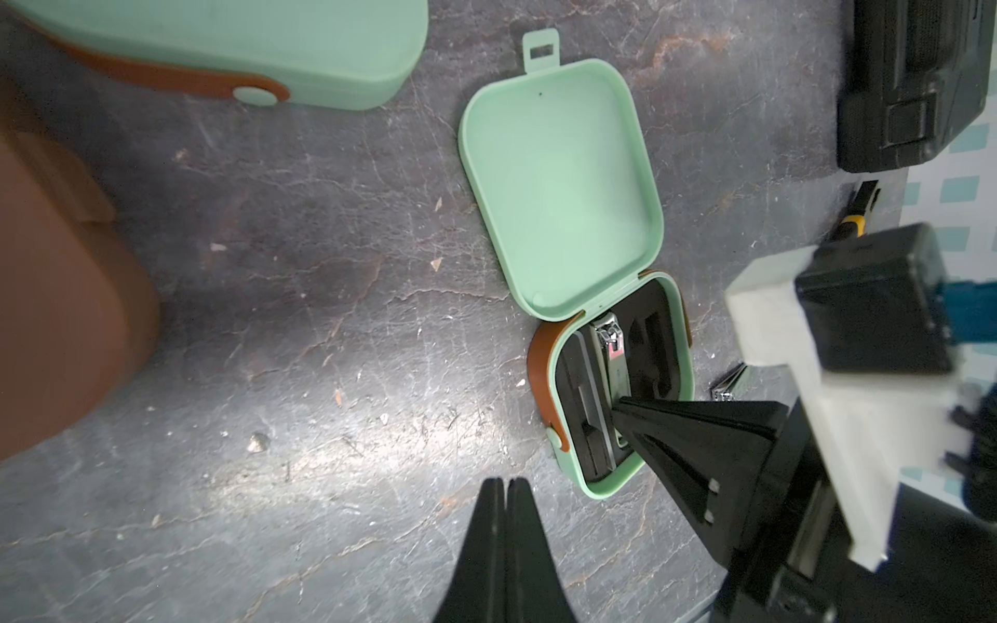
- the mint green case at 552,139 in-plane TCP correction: 2.6 cm right, 7.7 cm up
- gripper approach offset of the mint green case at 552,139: 13.3 cm
